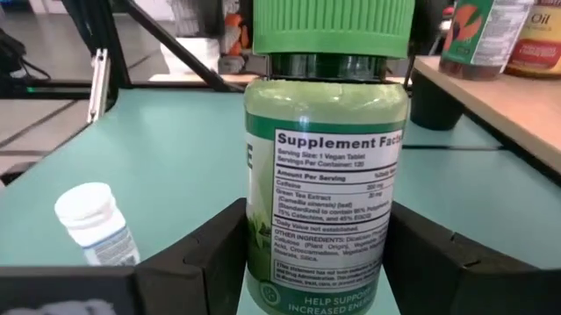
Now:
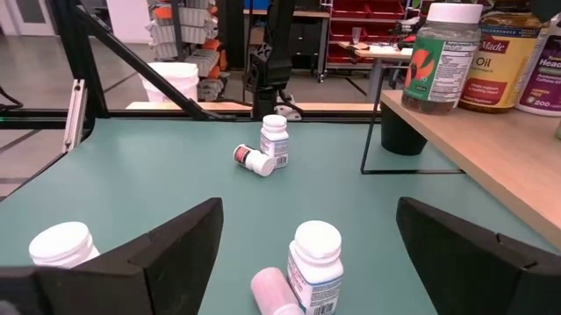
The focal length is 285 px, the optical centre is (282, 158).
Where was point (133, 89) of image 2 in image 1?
[156, 64]
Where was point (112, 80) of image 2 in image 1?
[137, 56]
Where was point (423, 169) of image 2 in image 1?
[456, 145]
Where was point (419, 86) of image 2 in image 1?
[461, 48]
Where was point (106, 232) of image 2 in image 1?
[130, 197]
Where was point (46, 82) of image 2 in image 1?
[73, 59]
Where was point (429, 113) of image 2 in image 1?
[471, 79]
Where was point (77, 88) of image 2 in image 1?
[100, 58]
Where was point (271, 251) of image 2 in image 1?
hidden
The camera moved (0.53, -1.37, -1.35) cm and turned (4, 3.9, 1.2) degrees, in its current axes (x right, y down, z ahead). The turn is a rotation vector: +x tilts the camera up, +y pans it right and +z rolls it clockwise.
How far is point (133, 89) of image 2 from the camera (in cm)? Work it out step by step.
Match in image 1: (156, 64)
Lens distortion: small
Corrected for the turn = (156, 64) rotated by (-4, -3.9, -1.2) degrees = (133, 86)
Disparity in y = 86 - 89 = -3 px, too small to triangulate
Estimated depth ≈ 327.4 cm
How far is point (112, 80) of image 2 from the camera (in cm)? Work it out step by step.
Match in image 1: (137, 56)
Lens distortion: small
Corrected for the turn = (137, 56) rotated by (-4, -3.9, -1.2) degrees = (113, 78)
Disparity in y = 78 - 80 = -2 px, too small to triangulate
Estimated depth ≈ 341.0 cm
